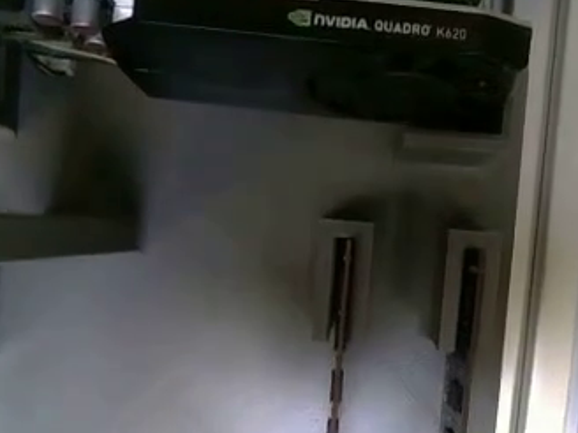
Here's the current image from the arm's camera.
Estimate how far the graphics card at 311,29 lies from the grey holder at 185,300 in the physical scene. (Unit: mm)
About 105 mm.

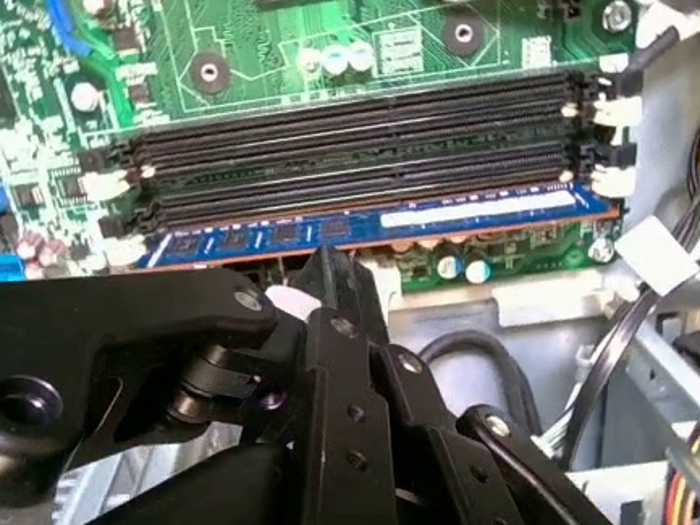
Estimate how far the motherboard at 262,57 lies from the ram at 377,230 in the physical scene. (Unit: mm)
About 62 mm.

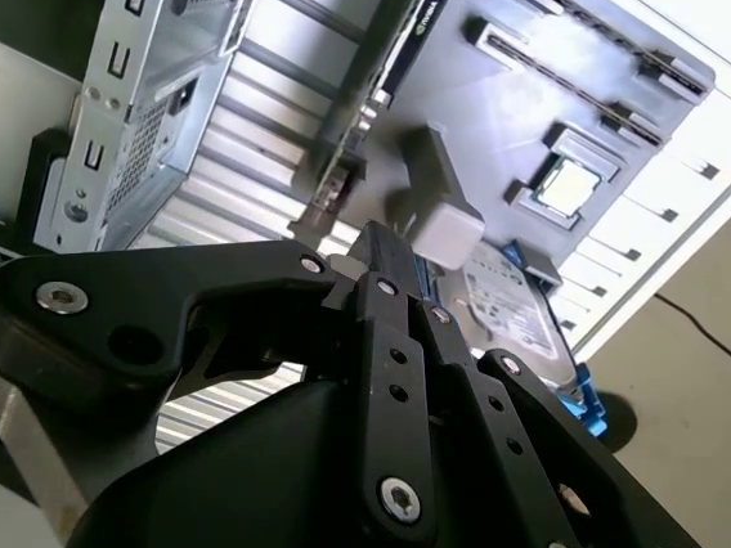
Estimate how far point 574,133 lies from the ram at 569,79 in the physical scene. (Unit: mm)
About 34 mm.

